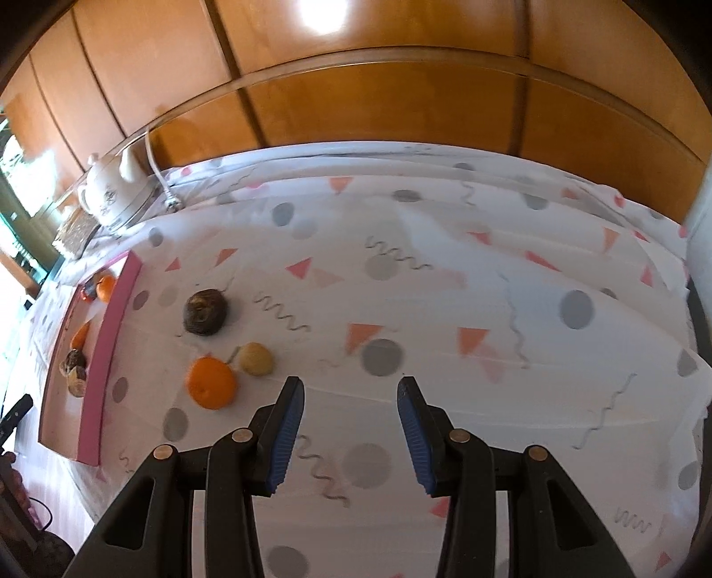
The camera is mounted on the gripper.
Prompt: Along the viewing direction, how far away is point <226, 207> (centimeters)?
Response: 31.7

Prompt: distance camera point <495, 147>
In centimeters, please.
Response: 28.5

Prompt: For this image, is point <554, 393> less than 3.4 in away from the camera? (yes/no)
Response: No.

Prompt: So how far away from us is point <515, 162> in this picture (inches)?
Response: 11.0

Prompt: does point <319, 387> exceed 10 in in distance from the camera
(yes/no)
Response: No.

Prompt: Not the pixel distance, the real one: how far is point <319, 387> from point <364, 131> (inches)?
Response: 13.4

